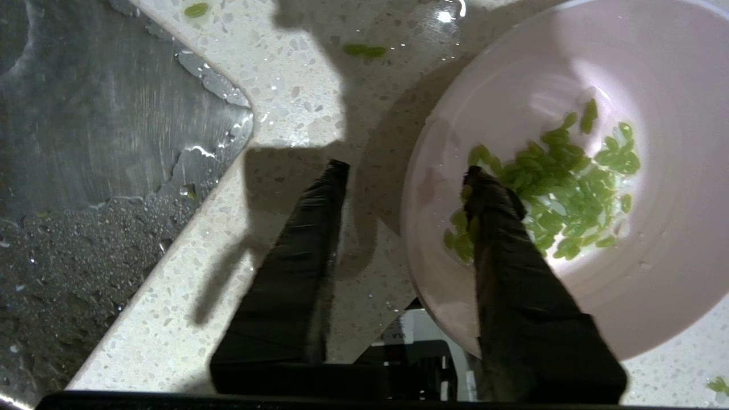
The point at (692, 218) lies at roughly 14.7 cm from the camera.
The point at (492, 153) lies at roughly 14.8 cm from the camera.
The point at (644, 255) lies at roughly 15.6 cm from the camera.
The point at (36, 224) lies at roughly 37.3 cm from the camera.
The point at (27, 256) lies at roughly 37.6 cm from the camera.
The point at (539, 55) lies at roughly 13.5 cm from the camera.
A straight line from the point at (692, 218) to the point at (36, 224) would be 51.6 cm long.
